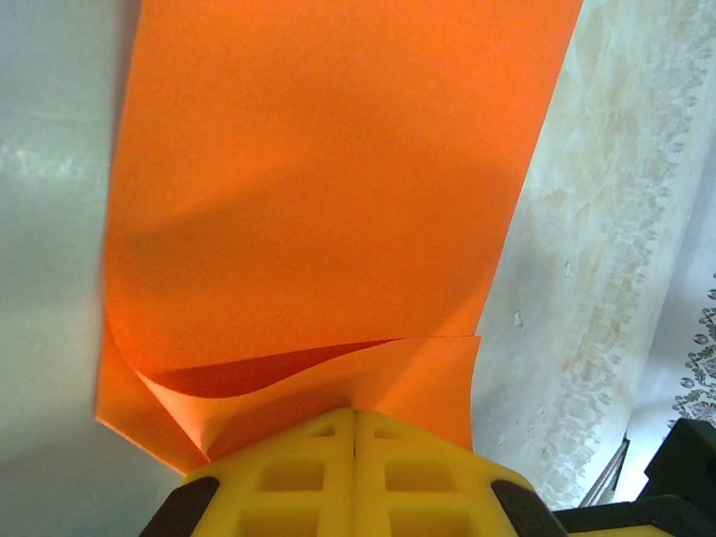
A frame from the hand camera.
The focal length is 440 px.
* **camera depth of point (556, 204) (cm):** 16.2
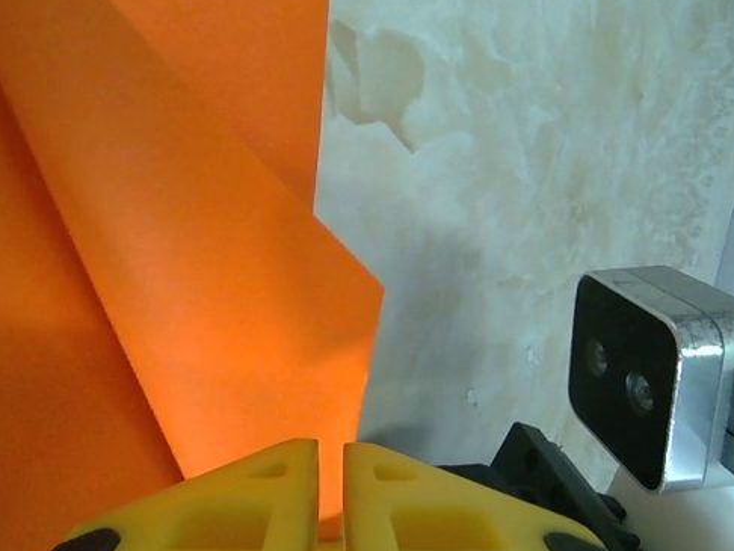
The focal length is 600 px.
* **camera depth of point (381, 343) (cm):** 17.5
